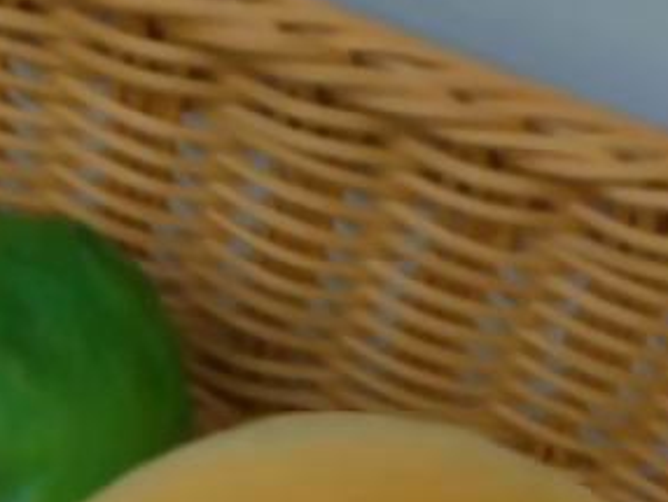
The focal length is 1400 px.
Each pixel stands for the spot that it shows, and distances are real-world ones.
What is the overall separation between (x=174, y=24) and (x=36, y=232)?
0.03 m

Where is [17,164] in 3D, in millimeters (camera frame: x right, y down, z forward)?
(-47, -13, 208)

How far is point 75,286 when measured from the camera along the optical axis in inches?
6.59

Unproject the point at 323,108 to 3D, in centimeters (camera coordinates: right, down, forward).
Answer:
(-0.1, -1.9, 19.0)

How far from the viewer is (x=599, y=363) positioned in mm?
207

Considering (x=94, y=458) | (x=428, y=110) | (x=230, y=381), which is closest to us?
(x=94, y=458)

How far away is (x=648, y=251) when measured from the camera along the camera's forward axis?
19.3cm

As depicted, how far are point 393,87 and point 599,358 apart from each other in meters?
0.05

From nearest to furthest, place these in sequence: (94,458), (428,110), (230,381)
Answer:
1. (94,458)
2. (428,110)
3. (230,381)

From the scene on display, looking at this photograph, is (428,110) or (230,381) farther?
(230,381)

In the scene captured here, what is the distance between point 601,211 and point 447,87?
0.088ft

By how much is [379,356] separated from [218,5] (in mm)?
59

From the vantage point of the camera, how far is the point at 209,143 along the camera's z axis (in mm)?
197

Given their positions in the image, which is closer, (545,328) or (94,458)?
(94,458)

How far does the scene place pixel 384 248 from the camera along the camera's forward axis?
0.667 ft

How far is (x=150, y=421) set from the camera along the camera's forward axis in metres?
0.16

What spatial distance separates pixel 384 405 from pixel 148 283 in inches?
2.10

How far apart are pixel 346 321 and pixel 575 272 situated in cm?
3.5

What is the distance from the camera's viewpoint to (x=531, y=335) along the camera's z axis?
20.8 centimetres

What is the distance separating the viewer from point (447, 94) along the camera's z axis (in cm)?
18.9

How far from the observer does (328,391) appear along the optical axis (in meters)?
0.22

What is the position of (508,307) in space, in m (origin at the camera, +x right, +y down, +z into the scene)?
(0.025, 0.008, 0.205)
